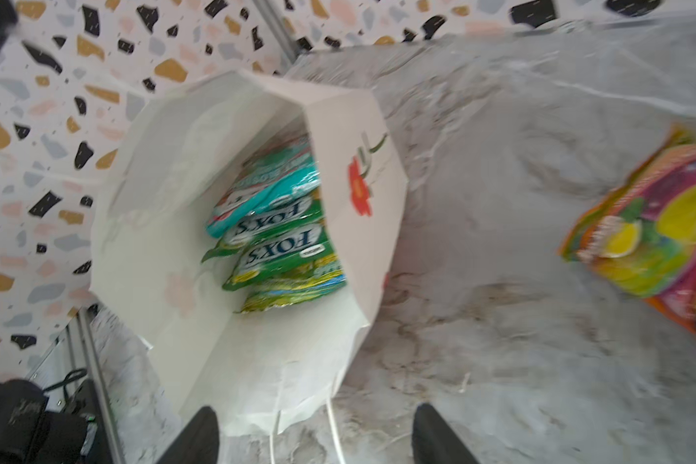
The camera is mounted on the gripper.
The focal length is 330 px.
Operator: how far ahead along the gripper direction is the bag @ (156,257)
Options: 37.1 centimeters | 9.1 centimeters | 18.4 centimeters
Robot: 18.4 centimeters
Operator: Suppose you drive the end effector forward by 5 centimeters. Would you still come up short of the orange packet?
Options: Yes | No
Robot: Yes
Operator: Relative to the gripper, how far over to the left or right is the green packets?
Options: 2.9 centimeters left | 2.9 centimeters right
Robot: 2.9 centimeters left
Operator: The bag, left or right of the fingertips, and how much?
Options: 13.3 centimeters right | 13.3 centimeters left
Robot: 13.3 centimeters left
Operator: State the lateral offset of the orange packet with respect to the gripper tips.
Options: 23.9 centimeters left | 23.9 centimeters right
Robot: 23.9 centimeters right
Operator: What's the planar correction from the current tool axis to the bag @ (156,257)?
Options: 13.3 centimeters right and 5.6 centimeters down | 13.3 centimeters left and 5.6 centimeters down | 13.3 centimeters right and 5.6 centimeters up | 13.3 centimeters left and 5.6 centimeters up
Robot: 13.3 centimeters left and 5.6 centimeters down
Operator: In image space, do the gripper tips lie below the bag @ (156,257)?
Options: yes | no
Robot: yes
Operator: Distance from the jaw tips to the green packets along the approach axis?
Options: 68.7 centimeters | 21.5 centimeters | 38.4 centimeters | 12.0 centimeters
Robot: 21.5 centimeters
